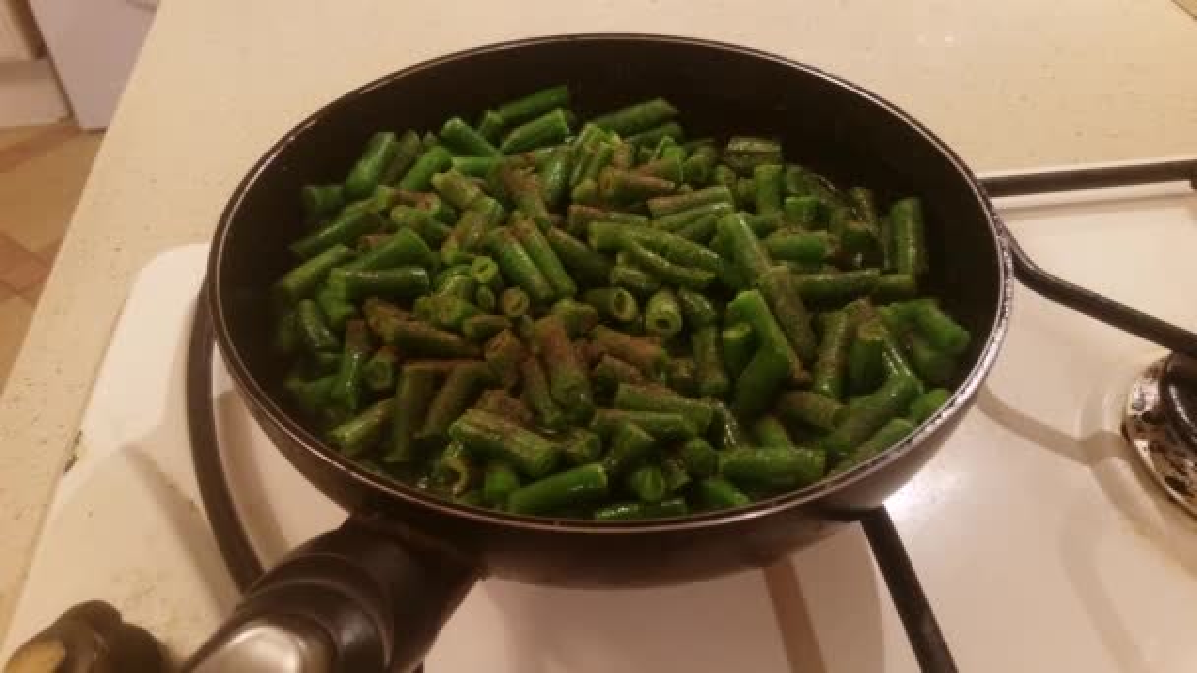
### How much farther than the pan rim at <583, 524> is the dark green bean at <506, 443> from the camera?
7.0 centimetres

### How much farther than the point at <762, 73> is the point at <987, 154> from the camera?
13.2 centimetres

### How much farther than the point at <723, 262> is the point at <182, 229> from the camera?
12.4 centimetres

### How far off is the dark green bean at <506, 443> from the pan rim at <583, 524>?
7.7 centimetres

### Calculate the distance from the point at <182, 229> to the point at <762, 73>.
27.5 centimetres

